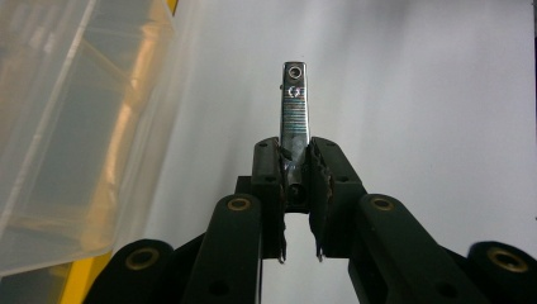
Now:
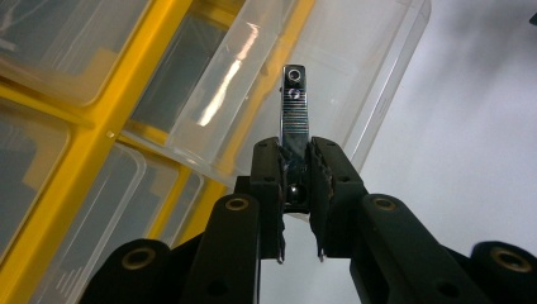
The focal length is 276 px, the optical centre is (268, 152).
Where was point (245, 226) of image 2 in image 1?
on the gripper
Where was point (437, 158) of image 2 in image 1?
[364, 130]
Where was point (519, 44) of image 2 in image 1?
out of view
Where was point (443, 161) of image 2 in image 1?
[373, 132]
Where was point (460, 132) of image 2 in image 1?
[383, 92]
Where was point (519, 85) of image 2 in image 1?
[433, 23]
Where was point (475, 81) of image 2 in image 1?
[384, 31]
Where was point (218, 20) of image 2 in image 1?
out of view
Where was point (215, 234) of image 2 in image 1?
on the gripper
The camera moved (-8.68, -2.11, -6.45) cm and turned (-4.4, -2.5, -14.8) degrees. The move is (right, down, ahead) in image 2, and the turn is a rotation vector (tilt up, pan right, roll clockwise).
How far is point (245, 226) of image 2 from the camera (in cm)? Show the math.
In image 1: it moves with the camera, so can't triangulate
Estimated depth ≈ 6.4 cm
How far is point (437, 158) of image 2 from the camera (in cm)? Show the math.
In image 1: (364, 130)
Lens distortion: small
Corrected for the turn = (364, 130) rotated by (4.4, 2.5, 14.8) degrees = (383, 136)
Shift in x = 383 − 437 = -54 px
Pixels from centre = 383 − 268 = 115 px
Depth = (focal length × move right − pixels from centre × move ahead) / shift = (276 × (-8.68) − 115 × (-6.45)) / (-54) = (-2395.68 − (-741.75)) / (-54) = -1653.93 / (-54) = 30.6 cm
